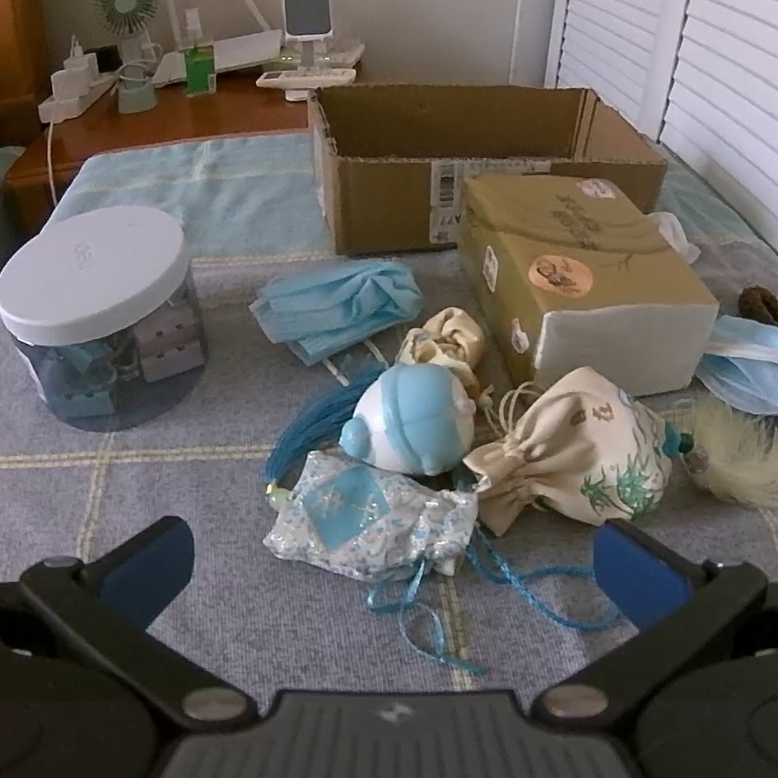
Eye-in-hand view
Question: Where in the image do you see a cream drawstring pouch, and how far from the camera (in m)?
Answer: [575, 461], 0.236 meters

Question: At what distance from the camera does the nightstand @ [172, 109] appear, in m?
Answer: 0.754 meters

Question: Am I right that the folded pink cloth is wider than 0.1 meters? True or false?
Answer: folded pink cloth not found

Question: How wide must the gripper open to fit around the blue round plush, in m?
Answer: 0.049 meters

